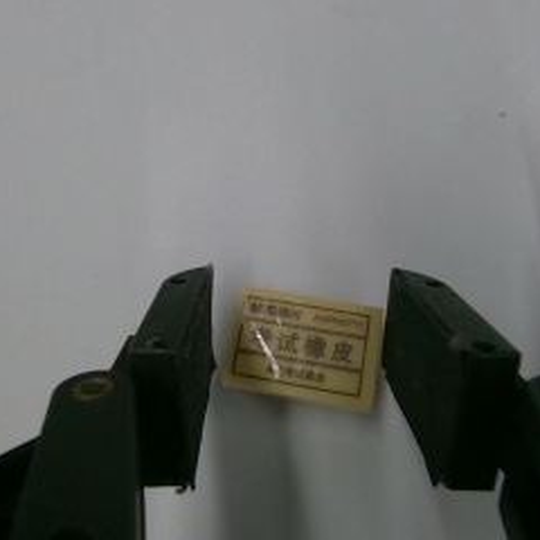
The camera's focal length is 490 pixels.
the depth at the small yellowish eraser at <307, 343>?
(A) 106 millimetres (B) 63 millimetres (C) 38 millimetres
A
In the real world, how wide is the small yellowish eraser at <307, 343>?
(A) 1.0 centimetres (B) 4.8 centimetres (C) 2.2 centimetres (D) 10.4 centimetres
C
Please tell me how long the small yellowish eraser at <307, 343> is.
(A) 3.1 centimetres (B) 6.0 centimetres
A
